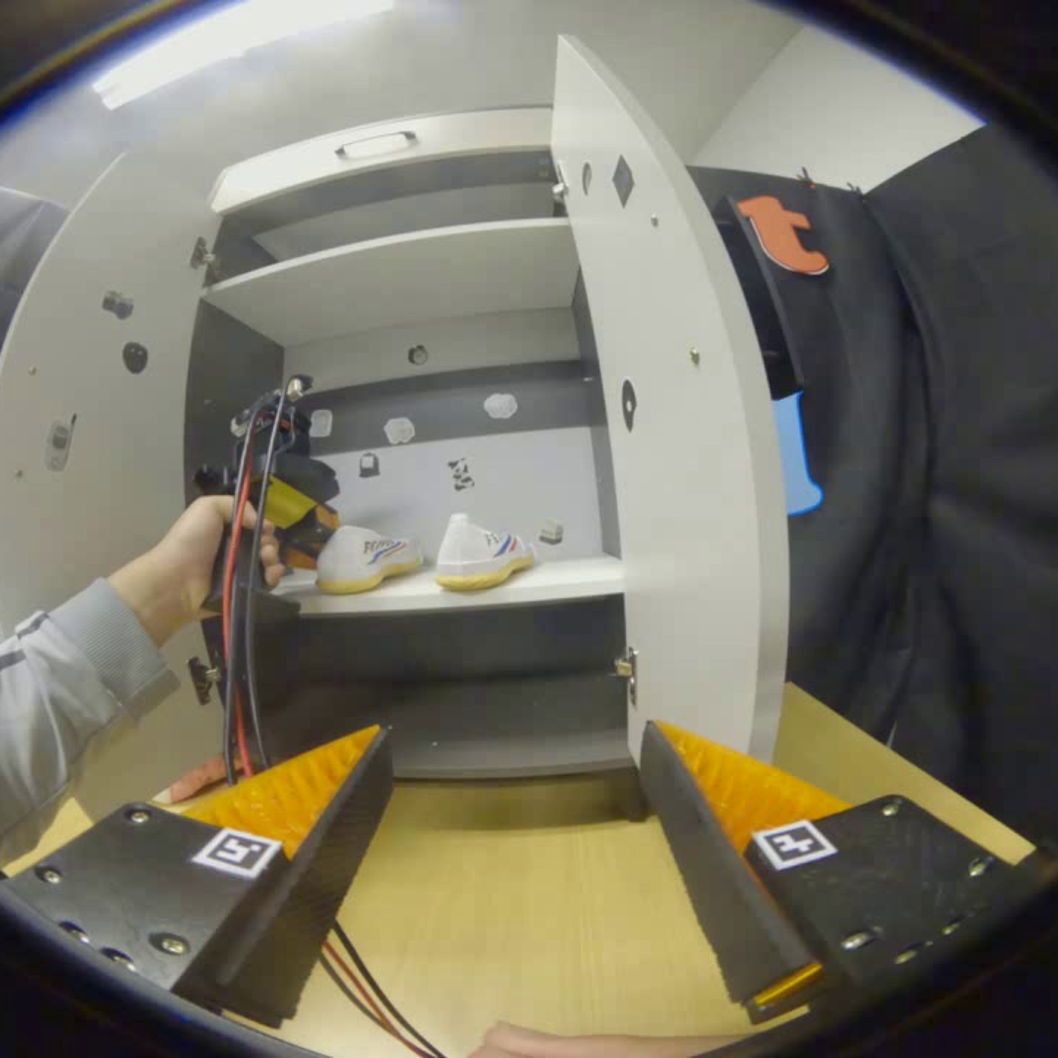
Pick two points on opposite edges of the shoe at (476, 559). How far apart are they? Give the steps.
Physical size ≈ 7.4 cm
Edges: (440, 544), (511, 574)
Size in pixels = sqrt((511 - 440)^2 + (574 - 544)^2) = 77 px
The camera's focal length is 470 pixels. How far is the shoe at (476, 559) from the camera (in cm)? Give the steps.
Depth = focal length * physical size / size in pixels = 470 * 7.4 / 77 = 45.2 cm
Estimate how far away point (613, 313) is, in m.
0.337
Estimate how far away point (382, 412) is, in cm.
72.7
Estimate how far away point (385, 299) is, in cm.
61.4
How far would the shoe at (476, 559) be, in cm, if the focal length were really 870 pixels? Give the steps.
Depth = focal length * physical size / size in pixels = 870 * 7.4 / 77 = 83.6 cm
